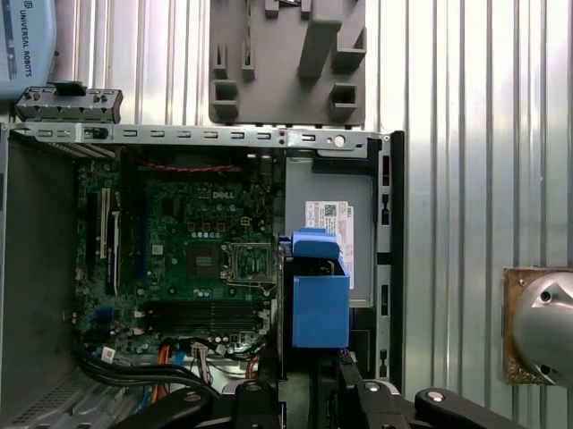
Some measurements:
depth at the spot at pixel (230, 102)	42.8 cm
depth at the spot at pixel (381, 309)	30.5 cm
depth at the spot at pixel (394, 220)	30.3 cm
